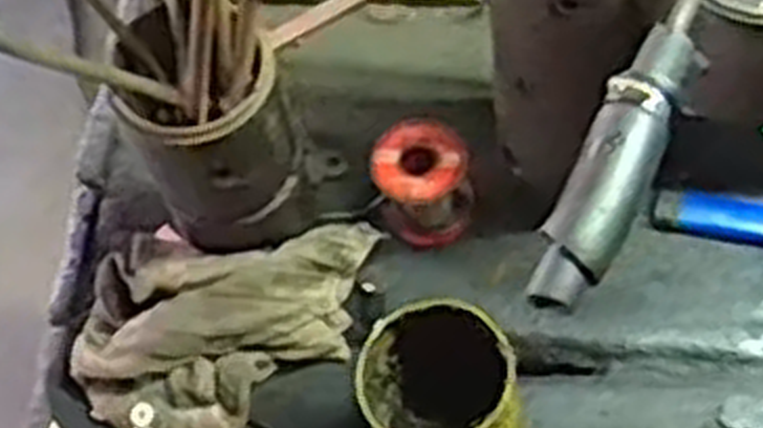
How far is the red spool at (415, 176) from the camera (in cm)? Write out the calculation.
Endpoints: (422, 118), (422, 249)
Real span ≈ 7.6 cm
Apparent span = 249 − 118 = 131 px
Focal length ≈ 1280 px
Depth = focal length × real span / apparent span = 1280 × 7.6 / 131 = 74.3 cm
